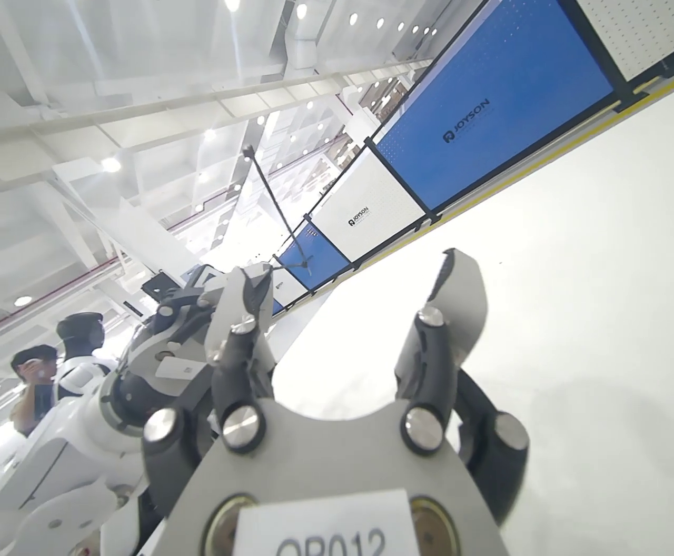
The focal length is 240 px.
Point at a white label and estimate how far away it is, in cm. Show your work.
Location: (373, 524)
Endpoints: (238, 522), (412, 522)
Size in pixels = 412 - 238 = 174 px
True size: about 3.3 cm
Depth = focal length * true size / size in pixels = 240 * 3.3 / 174 = 4.6 cm
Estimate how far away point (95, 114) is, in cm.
274.2
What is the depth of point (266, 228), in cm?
547.7
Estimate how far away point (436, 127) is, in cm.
175.3
